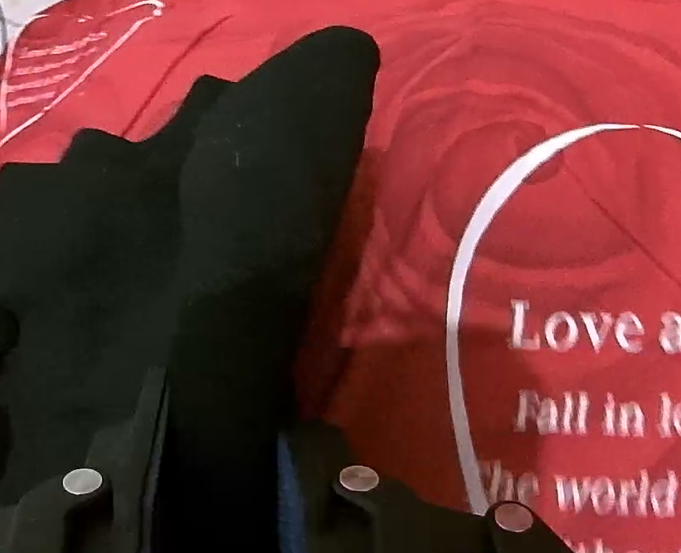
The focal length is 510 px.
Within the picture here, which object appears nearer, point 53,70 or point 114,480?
point 114,480

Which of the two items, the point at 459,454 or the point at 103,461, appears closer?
the point at 103,461

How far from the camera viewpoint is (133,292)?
0.556ft

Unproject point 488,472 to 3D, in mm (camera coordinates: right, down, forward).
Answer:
(48, 59, 146)

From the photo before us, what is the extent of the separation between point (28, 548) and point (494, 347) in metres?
0.141

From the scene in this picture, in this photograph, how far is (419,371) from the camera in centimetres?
16.9

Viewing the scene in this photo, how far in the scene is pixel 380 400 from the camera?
171 mm

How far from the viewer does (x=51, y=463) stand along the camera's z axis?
5.81 inches

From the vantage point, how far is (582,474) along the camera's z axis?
13.2cm

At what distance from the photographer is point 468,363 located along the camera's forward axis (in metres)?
0.162

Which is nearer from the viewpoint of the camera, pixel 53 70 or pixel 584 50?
pixel 584 50

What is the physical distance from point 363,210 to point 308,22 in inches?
5.48

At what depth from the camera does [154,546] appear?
6.8cm

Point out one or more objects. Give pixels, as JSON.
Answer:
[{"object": "pants", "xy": [185, 229]}]

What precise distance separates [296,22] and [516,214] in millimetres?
184

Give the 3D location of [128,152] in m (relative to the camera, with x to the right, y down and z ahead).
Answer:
(-0.088, -0.053, 0.198)

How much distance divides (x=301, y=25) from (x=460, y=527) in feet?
0.888

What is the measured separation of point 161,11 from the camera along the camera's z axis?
0.402 meters
